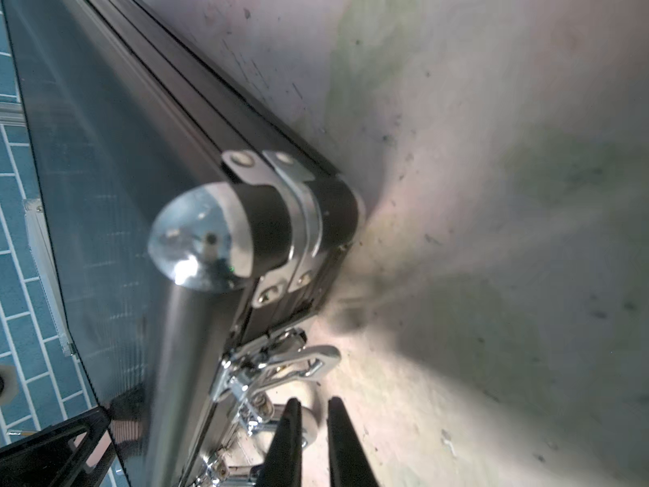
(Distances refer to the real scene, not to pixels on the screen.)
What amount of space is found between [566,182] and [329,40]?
0.079 meters

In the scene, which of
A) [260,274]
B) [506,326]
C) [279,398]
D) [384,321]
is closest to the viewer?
[260,274]

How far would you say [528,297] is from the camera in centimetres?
7.6

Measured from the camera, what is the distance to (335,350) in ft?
0.346

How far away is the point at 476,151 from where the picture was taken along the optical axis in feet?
0.249

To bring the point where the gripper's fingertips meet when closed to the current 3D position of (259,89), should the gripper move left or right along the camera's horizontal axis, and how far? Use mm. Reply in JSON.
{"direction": "left", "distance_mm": 26}

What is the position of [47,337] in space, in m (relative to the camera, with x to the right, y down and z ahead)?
(-0.586, 0.184, 0.526)

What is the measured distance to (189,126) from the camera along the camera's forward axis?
66 mm

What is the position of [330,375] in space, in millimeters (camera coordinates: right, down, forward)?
(2, 58, 128)

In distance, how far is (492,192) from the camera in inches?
2.99

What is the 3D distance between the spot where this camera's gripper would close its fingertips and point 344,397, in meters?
0.037

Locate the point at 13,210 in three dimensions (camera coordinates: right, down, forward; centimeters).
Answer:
(-64.2, -6.4, 51.1)

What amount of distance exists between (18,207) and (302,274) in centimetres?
77.4

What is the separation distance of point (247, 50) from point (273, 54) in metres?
0.017

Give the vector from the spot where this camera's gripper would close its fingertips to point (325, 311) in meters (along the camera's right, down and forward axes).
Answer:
(0.003, -0.024, 0.028)

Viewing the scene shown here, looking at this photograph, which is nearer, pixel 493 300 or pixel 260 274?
pixel 260 274

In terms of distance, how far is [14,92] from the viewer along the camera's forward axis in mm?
503

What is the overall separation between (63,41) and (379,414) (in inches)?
6.92

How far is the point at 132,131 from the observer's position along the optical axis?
0.215 feet

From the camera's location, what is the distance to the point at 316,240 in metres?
0.068

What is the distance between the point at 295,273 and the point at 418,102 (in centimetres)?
5.8

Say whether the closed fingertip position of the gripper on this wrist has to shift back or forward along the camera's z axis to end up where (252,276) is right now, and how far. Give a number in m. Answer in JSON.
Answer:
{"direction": "back", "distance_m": 0.037}

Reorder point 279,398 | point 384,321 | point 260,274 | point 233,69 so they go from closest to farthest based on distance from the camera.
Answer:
point 260,274 < point 384,321 < point 233,69 < point 279,398

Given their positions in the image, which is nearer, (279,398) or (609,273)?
(609,273)

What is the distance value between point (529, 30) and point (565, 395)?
3.29 inches

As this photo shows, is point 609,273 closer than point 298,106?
Yes

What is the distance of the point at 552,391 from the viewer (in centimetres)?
7.7
